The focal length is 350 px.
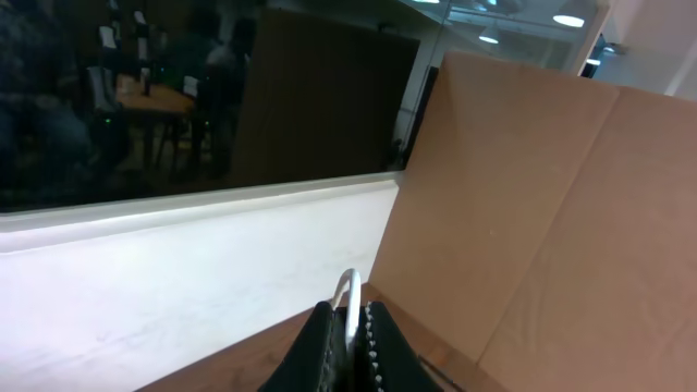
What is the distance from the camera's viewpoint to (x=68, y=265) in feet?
1.568

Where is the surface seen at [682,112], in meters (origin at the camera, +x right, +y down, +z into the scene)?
(0.614, -0.155, 0.650)

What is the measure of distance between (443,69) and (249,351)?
84.9 centimetres

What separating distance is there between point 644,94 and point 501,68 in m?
0.283

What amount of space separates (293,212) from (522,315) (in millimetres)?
622

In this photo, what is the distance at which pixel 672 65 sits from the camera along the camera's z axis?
250.5cm

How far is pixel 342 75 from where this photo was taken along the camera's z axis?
0.806 meters

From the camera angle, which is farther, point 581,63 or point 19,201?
point 581,63

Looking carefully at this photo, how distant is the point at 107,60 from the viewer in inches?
18.59

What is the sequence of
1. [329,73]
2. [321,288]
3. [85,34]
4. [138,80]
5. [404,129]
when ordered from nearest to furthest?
[85,34], [138,80], [329,73], [321,288], [404,129]

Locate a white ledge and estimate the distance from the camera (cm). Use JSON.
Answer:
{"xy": [196, 271], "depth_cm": 64.7}

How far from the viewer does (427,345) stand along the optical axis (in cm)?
99.9

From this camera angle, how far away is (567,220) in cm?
79.0

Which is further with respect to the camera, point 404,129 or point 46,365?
point 404,129

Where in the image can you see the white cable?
(350,308)

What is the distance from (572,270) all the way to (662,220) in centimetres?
19.7

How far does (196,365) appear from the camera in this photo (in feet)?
2.443

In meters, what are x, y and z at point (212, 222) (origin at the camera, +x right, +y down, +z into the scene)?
(-0.245, 0.047, 0.627)

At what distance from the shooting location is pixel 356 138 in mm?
935
